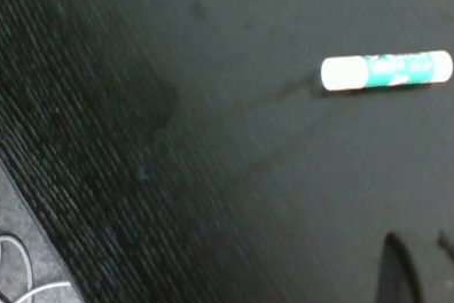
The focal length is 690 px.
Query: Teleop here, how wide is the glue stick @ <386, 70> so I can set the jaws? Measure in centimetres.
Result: 2.1 centimetres
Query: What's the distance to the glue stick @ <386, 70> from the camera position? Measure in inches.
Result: 17.7 inches
